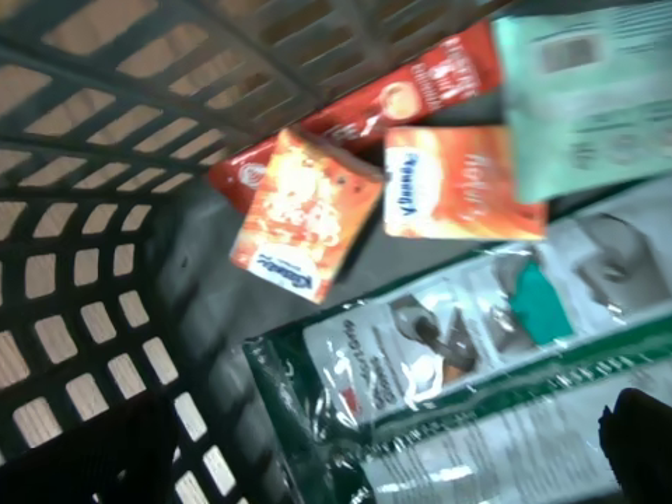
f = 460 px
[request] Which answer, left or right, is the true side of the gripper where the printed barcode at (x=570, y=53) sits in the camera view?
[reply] Right.
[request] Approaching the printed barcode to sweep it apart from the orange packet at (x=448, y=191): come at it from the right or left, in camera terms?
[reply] Left.
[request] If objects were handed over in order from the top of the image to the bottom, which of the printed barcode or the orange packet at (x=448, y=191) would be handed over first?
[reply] The printed barcode.
